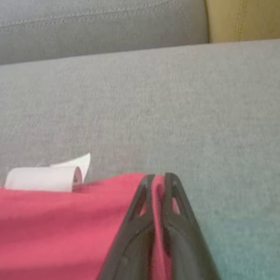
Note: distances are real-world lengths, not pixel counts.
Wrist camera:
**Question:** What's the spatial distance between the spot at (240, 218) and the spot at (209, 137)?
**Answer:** 6.2 cm

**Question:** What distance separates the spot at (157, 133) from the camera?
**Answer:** 19.2 cm

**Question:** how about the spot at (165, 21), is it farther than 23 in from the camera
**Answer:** no

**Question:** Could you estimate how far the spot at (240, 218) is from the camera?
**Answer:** 14.6 cm

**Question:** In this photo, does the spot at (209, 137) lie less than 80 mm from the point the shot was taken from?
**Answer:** no

